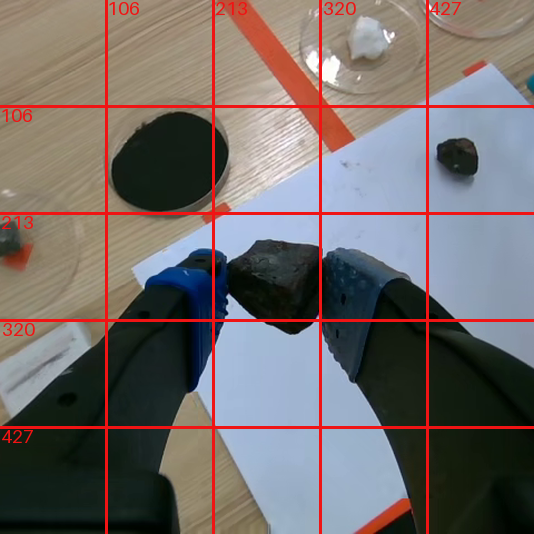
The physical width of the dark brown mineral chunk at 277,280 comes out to 1.2 inches.
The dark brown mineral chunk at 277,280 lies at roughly 5.2 inches from the camera.
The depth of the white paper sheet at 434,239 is 11.2 inches.
